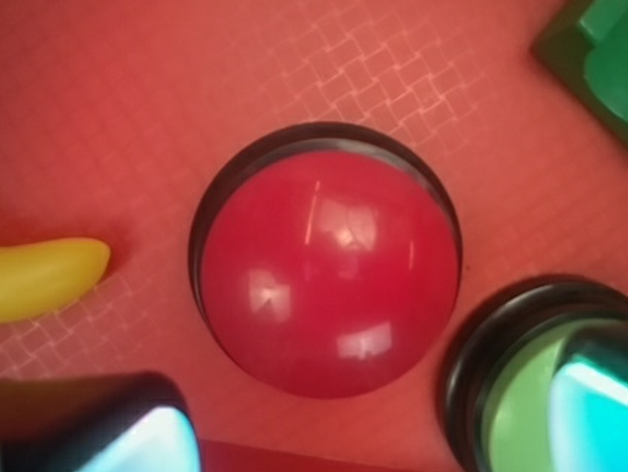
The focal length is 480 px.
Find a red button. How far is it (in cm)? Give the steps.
Location: (327, 275)
Edge pixels: (252, 376), (403, 171)
Apparent size = sqrt((403 - 252)^2 + (376 - 171)^2) = 255 px
Actual size ≈ 7.0 cm
Depth = focal length * actual size / apparent size = 480 * 7.0 / 255 = 13.2 cm
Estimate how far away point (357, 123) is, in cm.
15.7
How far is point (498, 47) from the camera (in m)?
0.161
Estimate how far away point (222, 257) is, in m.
0.125
